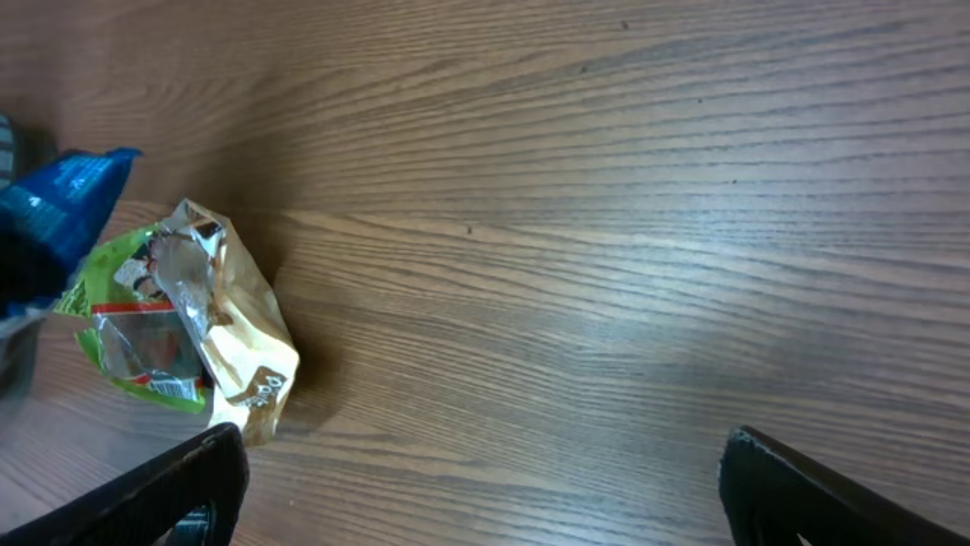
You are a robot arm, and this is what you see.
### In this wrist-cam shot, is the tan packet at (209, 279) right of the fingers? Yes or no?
no

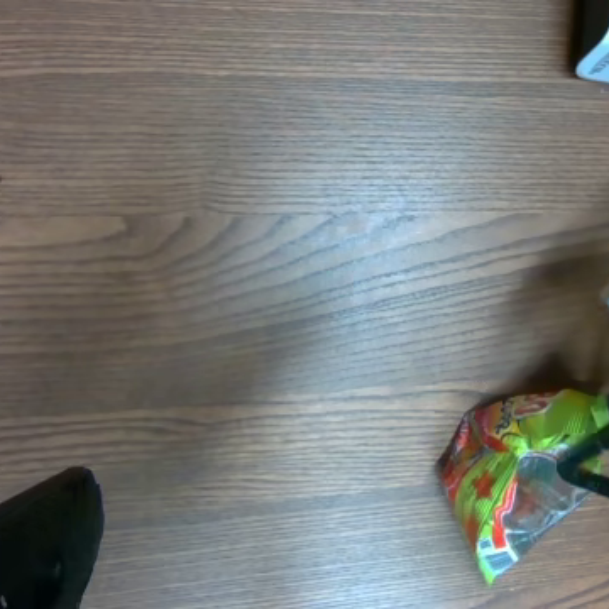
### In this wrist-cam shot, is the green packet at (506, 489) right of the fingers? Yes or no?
yes

